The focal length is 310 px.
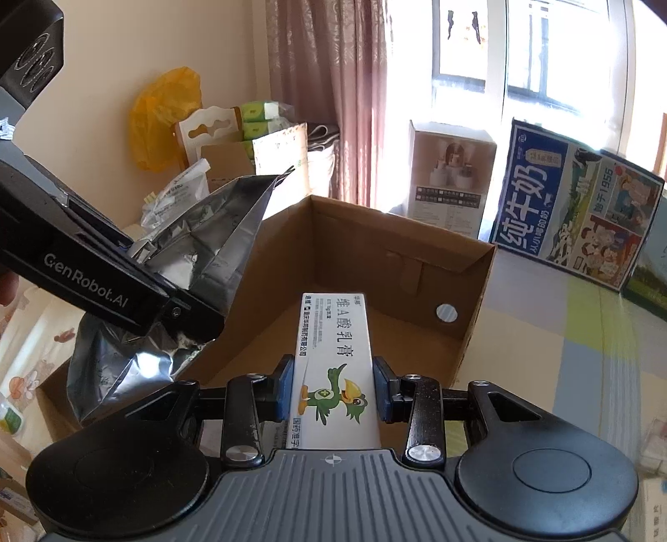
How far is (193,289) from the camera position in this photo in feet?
0.463

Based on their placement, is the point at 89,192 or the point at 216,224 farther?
the point at 89,192

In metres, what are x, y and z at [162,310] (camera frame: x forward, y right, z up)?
(0.099, -0.061, -0.008)

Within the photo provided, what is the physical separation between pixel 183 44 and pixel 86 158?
2.482 feet

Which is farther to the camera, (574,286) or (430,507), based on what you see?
(574,286)

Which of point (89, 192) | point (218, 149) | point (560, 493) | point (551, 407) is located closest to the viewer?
point (560, 493)

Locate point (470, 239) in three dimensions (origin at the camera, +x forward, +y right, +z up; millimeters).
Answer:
(263, 125, 44)

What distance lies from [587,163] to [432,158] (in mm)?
251

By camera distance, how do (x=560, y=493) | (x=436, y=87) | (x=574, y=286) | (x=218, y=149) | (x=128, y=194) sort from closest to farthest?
(x=560, y=493)
(x=574, y=286)
(x=218, y=149)
(x=128, y=194)
(x=436, y=87)

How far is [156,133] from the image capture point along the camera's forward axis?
3.332 feet

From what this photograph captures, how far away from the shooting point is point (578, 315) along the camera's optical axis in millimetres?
353

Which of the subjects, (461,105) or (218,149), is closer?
(218,149)

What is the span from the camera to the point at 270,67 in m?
1.409

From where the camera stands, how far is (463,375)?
0.301m

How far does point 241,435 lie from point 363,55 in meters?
1.542

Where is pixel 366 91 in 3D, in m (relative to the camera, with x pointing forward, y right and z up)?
(1.246, 0.153, 0.923)

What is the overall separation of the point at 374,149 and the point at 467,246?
131.0cm

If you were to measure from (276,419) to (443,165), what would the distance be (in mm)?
448

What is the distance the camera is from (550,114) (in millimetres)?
1915

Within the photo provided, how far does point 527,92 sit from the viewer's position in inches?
77.49

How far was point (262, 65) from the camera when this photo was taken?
4.880ft

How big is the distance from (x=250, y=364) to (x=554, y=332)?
38.3 cm

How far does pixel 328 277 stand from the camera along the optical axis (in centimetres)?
39.3
